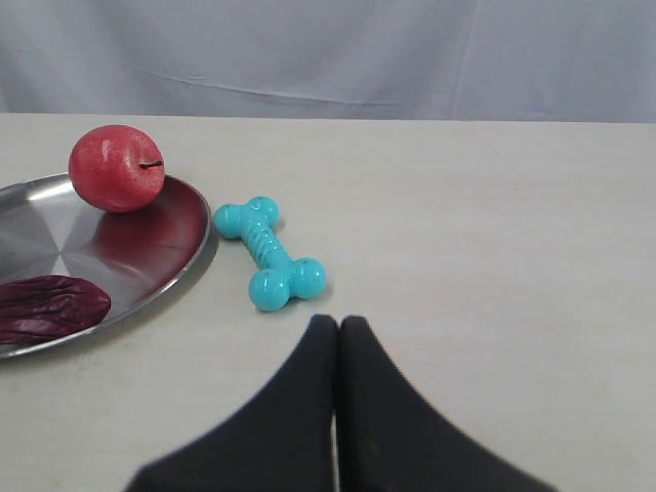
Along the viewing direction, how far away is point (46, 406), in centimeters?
around 31.7cm
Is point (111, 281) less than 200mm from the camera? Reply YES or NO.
NO
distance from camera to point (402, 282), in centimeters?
around 40.3cm
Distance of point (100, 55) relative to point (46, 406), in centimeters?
around 84.0cm
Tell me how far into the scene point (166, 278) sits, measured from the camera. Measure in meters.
around 0.402m
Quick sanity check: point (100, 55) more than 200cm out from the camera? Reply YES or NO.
NO
